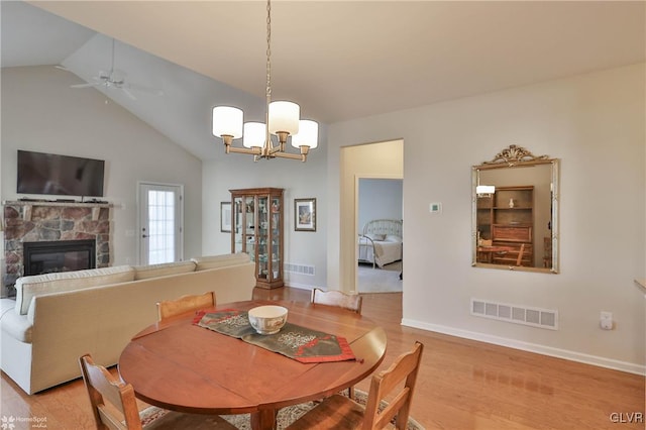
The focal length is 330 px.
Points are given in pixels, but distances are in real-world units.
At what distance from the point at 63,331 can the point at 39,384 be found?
37 centimetres

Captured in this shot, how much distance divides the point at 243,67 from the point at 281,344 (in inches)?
95.3

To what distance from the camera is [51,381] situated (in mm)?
2357

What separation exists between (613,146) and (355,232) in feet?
10.5

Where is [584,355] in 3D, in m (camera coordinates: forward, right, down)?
(2.88, 2.32, 1.24)

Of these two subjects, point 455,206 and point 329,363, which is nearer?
point 329,363

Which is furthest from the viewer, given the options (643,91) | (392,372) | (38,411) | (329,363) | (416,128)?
(416,128)

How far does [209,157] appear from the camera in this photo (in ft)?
23.9

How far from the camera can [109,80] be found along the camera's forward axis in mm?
4160

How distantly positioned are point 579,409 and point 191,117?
6282 mm

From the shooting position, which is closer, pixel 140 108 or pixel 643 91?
pixel 643 91

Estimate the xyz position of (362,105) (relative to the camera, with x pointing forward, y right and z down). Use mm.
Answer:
(3744, 459, -1260)

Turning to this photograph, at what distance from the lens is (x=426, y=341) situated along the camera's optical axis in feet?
11.0

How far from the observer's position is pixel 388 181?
30.9 feet

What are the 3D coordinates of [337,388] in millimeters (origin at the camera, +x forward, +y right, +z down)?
(1136, 51, 604)

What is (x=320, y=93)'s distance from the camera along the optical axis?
347cm

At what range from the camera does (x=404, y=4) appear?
2.03 m

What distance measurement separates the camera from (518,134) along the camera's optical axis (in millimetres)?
3166

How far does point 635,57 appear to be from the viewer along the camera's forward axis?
2.59 meters

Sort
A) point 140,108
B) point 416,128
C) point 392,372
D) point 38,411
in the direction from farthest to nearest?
1. point 140,108
2. point 416,128
3. point 38,411
4. point 392,372

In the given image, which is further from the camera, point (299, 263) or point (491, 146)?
point (299, 263)

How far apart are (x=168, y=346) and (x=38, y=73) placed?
6.03 m

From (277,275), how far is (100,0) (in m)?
4.77
